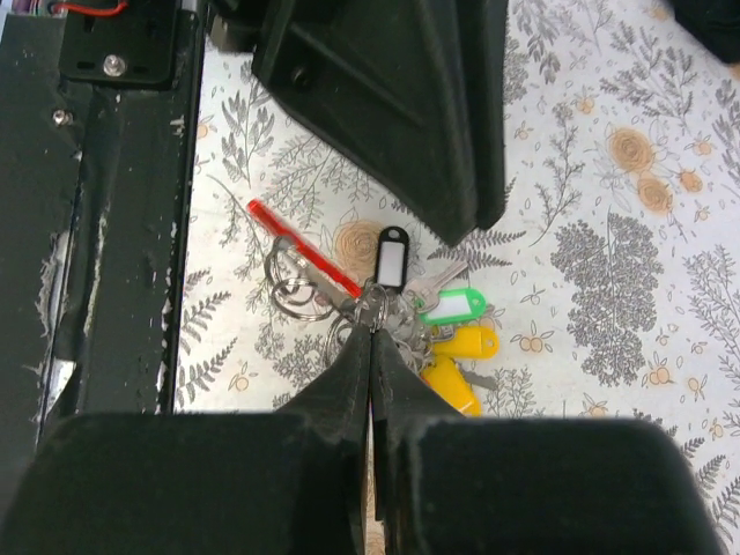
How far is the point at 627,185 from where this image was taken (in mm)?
350

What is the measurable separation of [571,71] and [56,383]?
0.43m

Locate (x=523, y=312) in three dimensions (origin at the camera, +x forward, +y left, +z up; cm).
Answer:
(30.8, -10.2, -2.0)

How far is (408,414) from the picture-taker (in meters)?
0.08

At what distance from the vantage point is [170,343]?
0.27 metres

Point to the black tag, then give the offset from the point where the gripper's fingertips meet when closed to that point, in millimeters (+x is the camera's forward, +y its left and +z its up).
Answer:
(393, 254), offset (147, -13, 37)

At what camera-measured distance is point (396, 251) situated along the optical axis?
298mm

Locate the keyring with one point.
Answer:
(295,283)

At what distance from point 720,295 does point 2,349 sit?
1.566 feet

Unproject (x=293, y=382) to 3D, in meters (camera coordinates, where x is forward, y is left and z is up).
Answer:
(0.274, 0.049, -0.060)

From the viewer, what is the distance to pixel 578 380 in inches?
11.87

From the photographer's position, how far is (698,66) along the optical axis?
1.302 feet

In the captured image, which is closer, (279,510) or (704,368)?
(279,510)

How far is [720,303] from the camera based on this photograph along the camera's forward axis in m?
0.34

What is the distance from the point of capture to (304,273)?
29.2 cm

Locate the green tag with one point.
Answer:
(452,306)

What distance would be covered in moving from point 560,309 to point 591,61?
8.74 inches

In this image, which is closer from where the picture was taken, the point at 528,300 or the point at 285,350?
the point at 285,350

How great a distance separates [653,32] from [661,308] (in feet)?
0.84

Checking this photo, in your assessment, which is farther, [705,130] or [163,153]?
[705,130]
